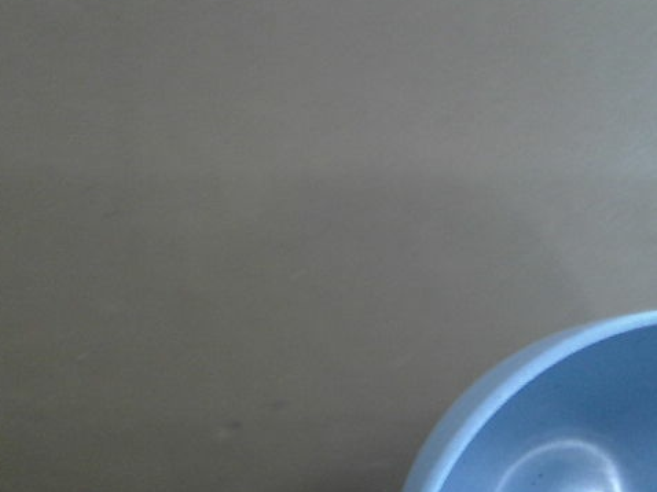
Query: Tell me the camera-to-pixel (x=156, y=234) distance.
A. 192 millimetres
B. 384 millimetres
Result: A.
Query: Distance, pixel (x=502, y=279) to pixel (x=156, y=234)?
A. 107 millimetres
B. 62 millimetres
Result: A.
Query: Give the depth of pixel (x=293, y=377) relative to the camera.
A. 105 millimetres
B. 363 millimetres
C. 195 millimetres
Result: C.
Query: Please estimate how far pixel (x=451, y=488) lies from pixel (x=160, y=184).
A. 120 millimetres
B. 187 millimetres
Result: A.
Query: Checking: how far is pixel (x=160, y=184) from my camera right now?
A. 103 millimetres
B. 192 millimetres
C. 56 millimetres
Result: B.
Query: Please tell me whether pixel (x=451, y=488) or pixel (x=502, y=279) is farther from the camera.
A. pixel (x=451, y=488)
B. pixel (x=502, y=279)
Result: B.
